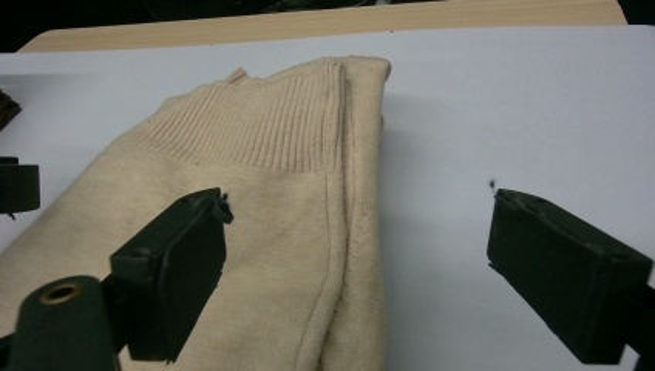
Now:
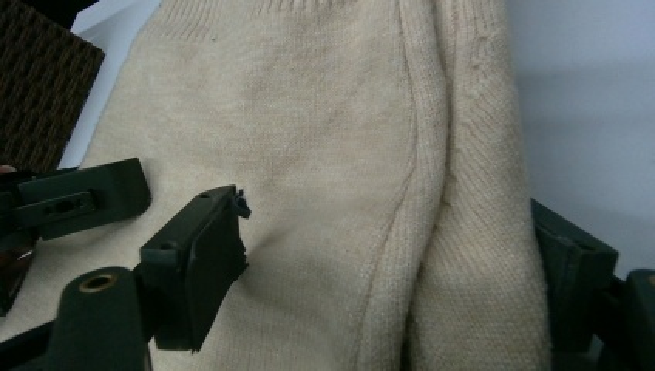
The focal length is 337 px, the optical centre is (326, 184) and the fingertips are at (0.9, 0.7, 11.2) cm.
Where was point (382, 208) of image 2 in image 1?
[309, 297]
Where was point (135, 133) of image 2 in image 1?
[102, 213]
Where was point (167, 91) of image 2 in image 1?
[150, 190]
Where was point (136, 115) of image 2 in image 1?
[107, 198]
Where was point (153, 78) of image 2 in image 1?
[138, 176]
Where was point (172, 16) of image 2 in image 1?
[160, 134]
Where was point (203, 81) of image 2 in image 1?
[183, 190]
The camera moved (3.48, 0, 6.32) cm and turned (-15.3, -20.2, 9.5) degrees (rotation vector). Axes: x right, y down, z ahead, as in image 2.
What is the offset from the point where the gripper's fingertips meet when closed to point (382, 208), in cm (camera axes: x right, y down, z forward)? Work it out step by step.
Match in image 1: (309, 297)
Lens distortion: small
Corrected for the turn = (309, 297) rotated by (15.3, 20.2, -9.5) degrees = (441, 197)
Disparity in x = 441 - 382 = 59 px
Pixels from centre = 441 - 326 = 115 px
Depth = (focal length × move right - pixels from centre × move ahead) / disparity = (337 × 3.48 - 115 × 6.32) / 59 = (1172.76 - 726.8) / 59 = 445.96 / 59 = 7.6 cm
Right of the camera = (x - centre x) × depth / focal length = (382 - 326) × 7.6 / 337 = 1.3 cm
Down from the camera = (y - centre y) × depth / focal length = (208 - 184) × 7.6 / 337 = 0.5 cm
From the fingertips = (right, down, depth) - fingertips = (1.3, 0.5, 7.6) - (0.9, 0.7, 11.2) = (0.4, -0.2, -3.6) cm
Would the fingertips close on that exact spot? maybe
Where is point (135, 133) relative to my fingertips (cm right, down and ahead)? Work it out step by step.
Match in image 1: (102, 213)
Lens distortion: small
Corrected for the turn = (102, 213) rotated by (15.3, 20.2, -9.5) degrees = (245, 147)
Disparity in x = 245 - 135 = 110 px
Pixels from centre = 245 - 326 = -81 px
Depth = (focal length × move right - pixels from centre × move ahead) / disparity = (337 × 3.48 - (-81) × 6.32) / 110 = (1172.76 - (-511.92)) / 110 = 1684.68 / 110 = 15.3 cm
Right of the camera = (x - centre x) × depth / focal length = (135 - 326) × 15.3 / 337 = -8.7 cm
Down from the camera = (y - centre y) × depth / focal length = (133 - 184) × 15.3 / 337 = -2.3 cm
From the fingertips = (right, down, depth) - fingertips = (-8.7, -2.3, 15.3) - (0.9, 0.7, 11.2) = (-9.6, -3.0, 4.1) cm
Would the fingertips close on that exact spot? no
